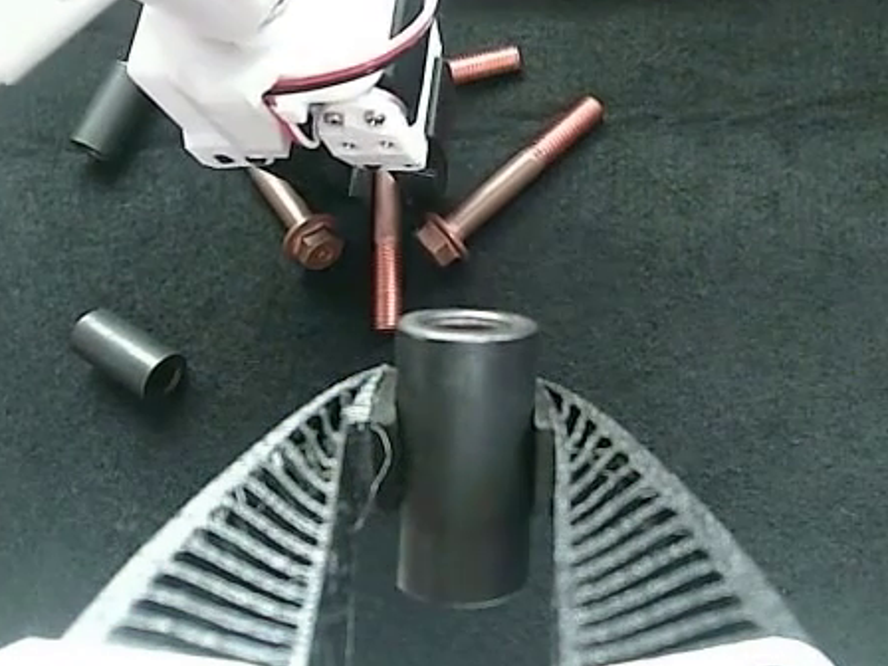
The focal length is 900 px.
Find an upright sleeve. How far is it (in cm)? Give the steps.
Location: (464, 494)
Opposite edges: (401, 456), (534, 456)
Size in the image = 534 - 401 = 133 px
Real size ≈ 1.8 cm
Depth = focal length × real size / size in the image = 900 × 1.8 / 133 = 12.2 cm
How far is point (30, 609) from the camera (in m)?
0.293
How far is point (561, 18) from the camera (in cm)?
32.9
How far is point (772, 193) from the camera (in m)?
0.287
